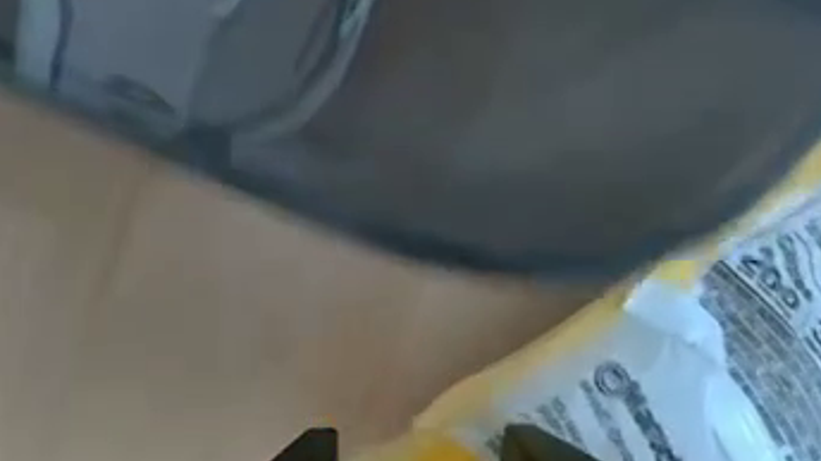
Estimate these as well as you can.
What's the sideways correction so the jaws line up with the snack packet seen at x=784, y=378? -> right by 0.058 meters
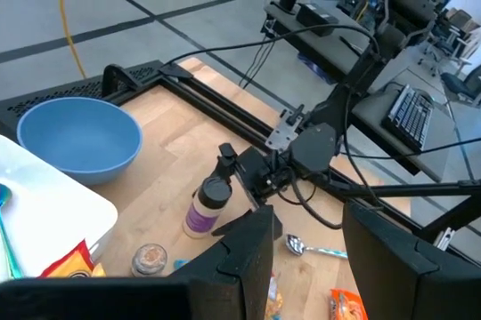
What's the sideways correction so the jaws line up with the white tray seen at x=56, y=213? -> left by 0.312 meters
